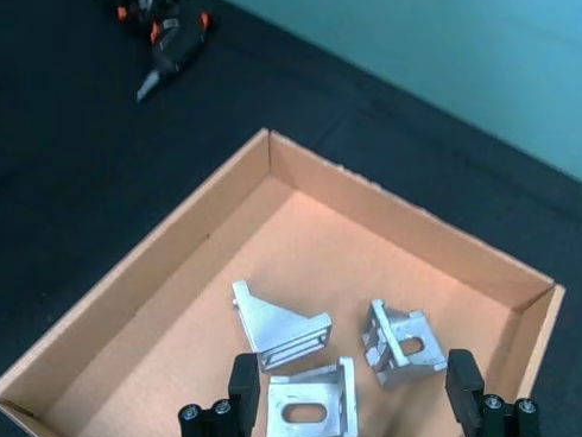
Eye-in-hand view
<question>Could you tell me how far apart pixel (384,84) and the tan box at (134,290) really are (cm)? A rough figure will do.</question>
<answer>26</answer>
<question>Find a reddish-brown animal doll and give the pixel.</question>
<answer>Not in frame</answer>
